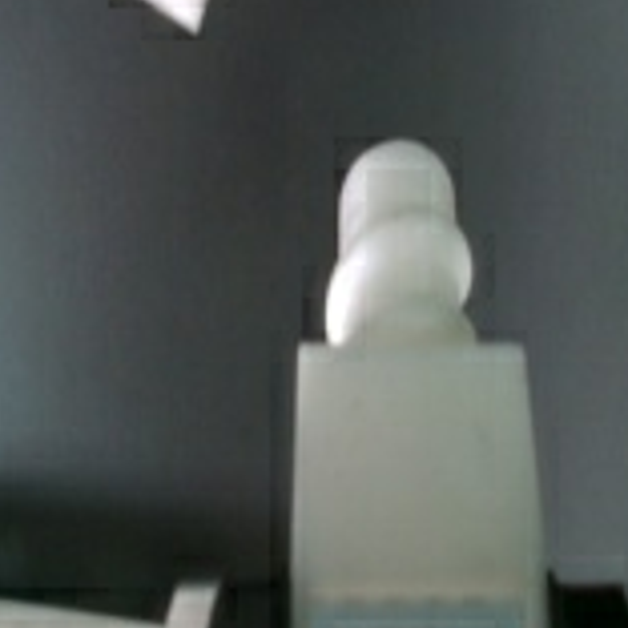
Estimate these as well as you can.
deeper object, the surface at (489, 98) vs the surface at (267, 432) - The surface at (267, 432).
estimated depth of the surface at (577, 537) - 18.8 cm.
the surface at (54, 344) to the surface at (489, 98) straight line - 11.6 cm.
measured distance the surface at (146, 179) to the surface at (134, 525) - 5.9 cm.
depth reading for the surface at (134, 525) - 18.6 cm.
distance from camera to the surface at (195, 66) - 15.2 cm.
